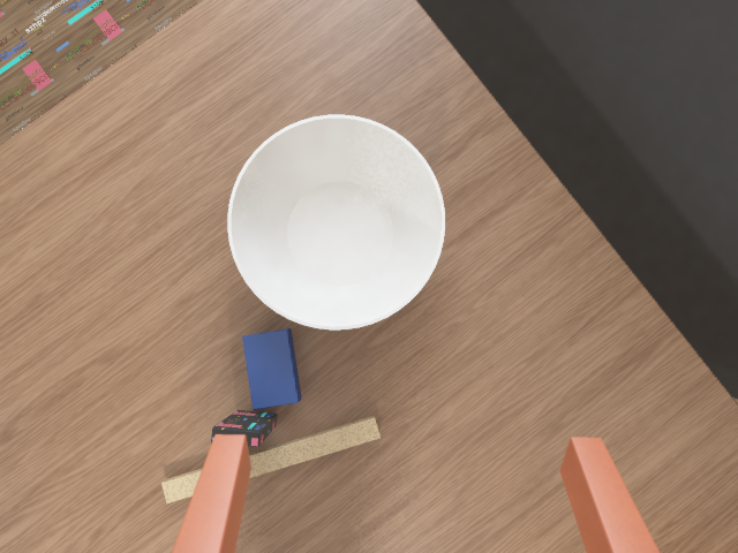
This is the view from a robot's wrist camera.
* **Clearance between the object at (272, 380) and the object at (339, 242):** 2.8 cm
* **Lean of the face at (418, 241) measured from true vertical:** 31 deg
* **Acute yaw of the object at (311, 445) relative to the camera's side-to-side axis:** 17 deg
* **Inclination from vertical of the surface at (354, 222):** 90 deg
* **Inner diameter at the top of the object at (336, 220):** 17.6 cm
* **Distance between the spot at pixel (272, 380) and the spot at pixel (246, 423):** 4.9 cm
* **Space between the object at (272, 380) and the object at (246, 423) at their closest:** 0.6 cm
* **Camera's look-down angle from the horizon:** 86 deg
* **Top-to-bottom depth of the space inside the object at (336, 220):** 7.1 cm
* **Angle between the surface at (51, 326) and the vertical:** 90 deg
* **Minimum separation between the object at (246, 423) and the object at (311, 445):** 1.7 cm
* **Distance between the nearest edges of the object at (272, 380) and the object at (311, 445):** 3.5 cm
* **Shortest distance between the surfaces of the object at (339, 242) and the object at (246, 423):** 9.1 cm
